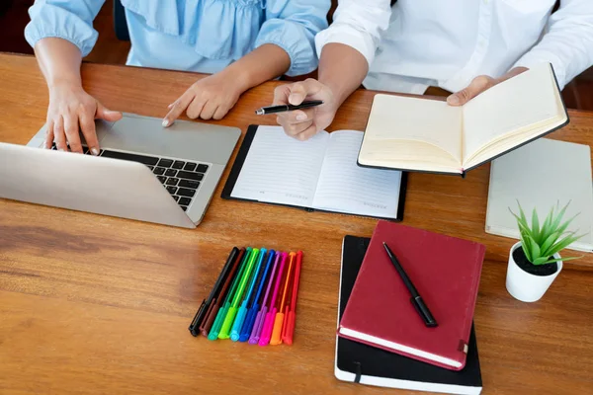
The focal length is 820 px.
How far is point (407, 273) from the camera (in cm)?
99.1
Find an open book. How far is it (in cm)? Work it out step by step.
Position in the image: (463, 124)
Edge pixels: (362, 148), (561, 103)
Size in pixels = √((561 − 362)² + (148 − 103)²) = 204 px
Physical size ≈ 27.4 cm
Depth = focal length × physical size / size in pixels = 820 × 27.4 / 204 = 110.1 cm
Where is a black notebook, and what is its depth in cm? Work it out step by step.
Position in the image: (313, 175)
Edge pixels: (236, 159), (404, 191)
Size in pixels = √((404 − 236)² + (191 − 159)²) = 171 px
Physical size ≈ 23.9 cm
Depth = focal length × physical size / size in pixels = 820 × 23.9 / 171 = 114.6 cm
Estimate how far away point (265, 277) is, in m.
1.026
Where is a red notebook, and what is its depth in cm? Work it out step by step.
Position in the image: (435, 286)
Edge pixels: (383, 348), (451, 237)
Size in pixels = √((451 − 383)² + (348 − 237)²) = 130 px
Physical size ≈ 15.3 cm
Depth = focal length × physical size / size in pixels = 820 × 15.3 / 130 = 96.5 cm
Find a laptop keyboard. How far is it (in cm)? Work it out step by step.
Position in the image: (166, 173)
Edge pixels: (53, 143), (198, 185)
Size in pixels = √((198 − 53)² + (185 − 143)²) = 151 px
Physical size ≈ 21.0 cm
Depth = focal length × physical size / size in pixels = 820 × 21.0 / 151 = 114.0 cm
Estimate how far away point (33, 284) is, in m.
1.031
